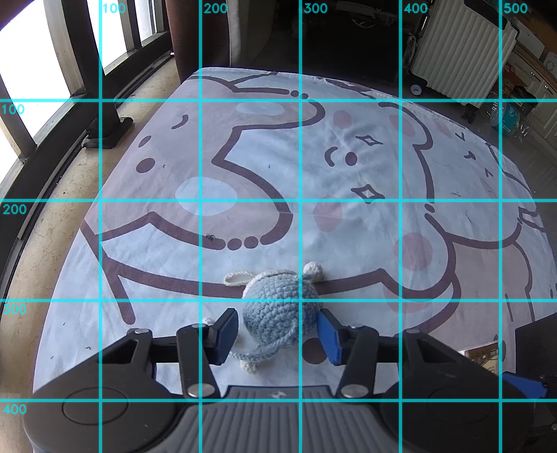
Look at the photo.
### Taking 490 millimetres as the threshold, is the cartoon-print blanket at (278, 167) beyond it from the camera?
No

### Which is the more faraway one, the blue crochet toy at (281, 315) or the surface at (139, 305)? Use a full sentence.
Between the blue crochet toy at (281, 315) and the surface at (139, 305), the one lying at greater depth is the surface at (139, 305).

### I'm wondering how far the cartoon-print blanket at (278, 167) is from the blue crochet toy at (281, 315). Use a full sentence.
The blue crochet toy at (281, 315) and the cartoon-print blanket at (278, 167) are 179 millimetres apart.

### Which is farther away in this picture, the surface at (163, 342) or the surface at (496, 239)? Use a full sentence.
Of the surface at (163, 342) and the surface at (496, 239), the one with the larger depth is the surface at (496, 239).

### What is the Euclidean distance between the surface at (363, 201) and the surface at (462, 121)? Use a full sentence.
The actual distance between the surface at (363, 201) and the surface at (462, 121) is close to 974 millimetres.

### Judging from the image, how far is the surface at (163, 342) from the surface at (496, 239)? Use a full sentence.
A straight line from the surface at (163, 342) to the surface at (496, 239) would be 390 millimetres long.

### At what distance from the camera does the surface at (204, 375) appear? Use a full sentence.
The estimated depth of the surface at (204, 375) from the camera is 68 millimetres.

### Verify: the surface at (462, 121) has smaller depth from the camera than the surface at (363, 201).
No

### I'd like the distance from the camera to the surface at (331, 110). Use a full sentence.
Measured from the camera, the surface at (331, 110) is 332 millimetres away.

